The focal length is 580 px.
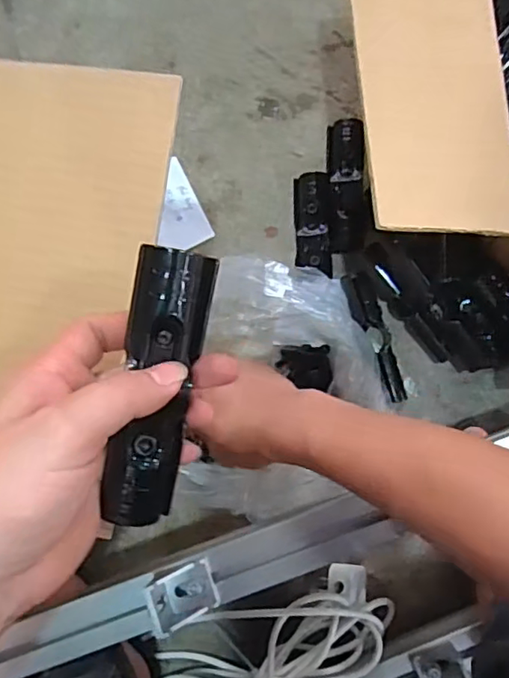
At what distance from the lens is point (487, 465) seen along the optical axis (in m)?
0.297

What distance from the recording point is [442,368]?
1.897 feet

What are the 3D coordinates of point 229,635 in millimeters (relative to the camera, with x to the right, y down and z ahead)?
(-25, 294, 565)

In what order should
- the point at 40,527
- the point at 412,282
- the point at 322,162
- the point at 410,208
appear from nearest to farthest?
the point at 40,527 → the point at 410,208 → the point at 412,282 → the point at 322,162

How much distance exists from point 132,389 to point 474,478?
0.181 meters

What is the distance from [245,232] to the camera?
1.997 ft

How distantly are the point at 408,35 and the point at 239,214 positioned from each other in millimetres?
245

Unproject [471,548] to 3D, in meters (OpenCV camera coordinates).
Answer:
(0.107, 0.103, 0.280)

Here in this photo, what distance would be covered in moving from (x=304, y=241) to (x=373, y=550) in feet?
1.031

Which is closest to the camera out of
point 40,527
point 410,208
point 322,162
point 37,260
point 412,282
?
point 40,527

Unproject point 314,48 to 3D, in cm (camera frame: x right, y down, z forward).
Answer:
(6.4, -31.3, 63.3)

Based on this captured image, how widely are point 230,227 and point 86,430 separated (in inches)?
16.67

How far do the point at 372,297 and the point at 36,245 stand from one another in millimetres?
336

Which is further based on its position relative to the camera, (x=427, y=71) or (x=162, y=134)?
(x=427, y=71)

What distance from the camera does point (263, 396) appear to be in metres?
0.422

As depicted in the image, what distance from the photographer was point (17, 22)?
2.151 ft

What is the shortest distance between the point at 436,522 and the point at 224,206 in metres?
0.412

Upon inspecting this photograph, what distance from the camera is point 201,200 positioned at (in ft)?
2.012

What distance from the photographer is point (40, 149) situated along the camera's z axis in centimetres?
34.2

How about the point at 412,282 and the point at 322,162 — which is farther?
the point at 322,162

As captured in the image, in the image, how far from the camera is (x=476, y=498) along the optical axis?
28.8 centimetres

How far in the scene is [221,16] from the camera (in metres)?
0.633

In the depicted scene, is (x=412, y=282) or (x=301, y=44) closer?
(x=412, y=282)
